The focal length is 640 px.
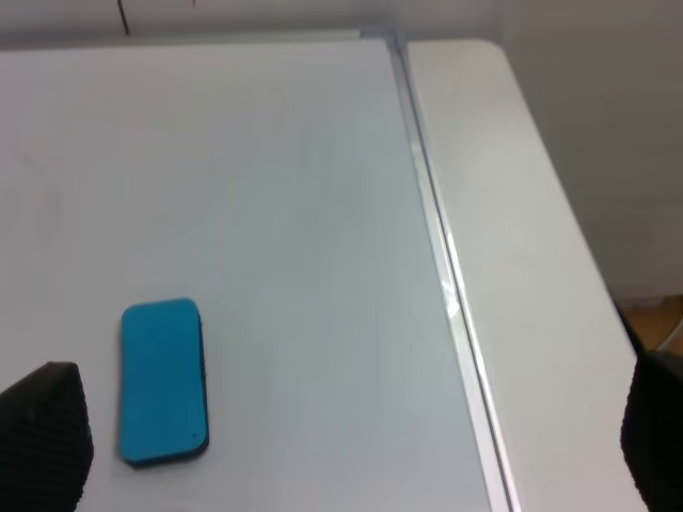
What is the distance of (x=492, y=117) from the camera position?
673 mm

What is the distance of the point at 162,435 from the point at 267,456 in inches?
2.70

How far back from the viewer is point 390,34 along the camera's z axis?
0.706m

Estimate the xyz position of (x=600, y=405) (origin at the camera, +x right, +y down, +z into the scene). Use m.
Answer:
(0.184, 0.103, 0.456)

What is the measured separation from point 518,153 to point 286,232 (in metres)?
0.255

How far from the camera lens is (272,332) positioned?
19.07 inches

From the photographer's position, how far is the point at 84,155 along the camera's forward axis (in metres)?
0.587

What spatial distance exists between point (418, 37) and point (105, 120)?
0.344 metres

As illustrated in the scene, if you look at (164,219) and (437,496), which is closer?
(437,496)

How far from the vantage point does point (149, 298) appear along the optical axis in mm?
496

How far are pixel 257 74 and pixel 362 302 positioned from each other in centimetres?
30.1

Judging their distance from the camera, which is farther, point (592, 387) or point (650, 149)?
point (650, 149)

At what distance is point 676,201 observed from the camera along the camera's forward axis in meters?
0.937

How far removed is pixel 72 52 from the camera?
0.689 metres

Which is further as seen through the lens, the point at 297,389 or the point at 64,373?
the point at 297,389

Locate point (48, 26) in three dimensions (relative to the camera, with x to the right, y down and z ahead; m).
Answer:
(-0.296, -0.239, 0.663)

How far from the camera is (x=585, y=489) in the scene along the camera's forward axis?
41.7cm

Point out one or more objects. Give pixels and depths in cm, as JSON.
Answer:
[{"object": "eraser", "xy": [162, 381], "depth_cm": 44.0}]
